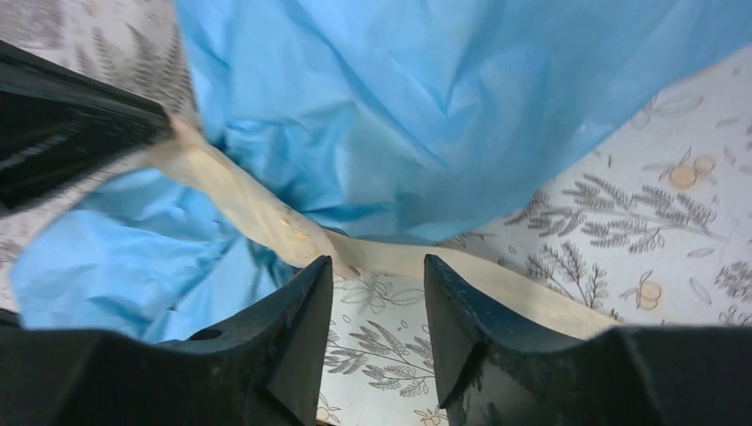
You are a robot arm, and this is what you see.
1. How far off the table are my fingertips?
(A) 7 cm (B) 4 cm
(A) 7 cm
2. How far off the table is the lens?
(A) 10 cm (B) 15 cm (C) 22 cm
(C) 22 cm
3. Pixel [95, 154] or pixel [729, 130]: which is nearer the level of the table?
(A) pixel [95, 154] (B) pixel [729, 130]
(B) pixel [729, 130]
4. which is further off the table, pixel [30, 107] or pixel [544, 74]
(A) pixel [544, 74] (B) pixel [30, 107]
(B) pixel [30, 107]
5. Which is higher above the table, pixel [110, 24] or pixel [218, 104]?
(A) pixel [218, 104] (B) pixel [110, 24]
(A) pixel [218, 104]
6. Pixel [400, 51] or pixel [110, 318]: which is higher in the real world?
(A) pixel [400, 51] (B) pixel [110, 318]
(A) pixel [400, 51]
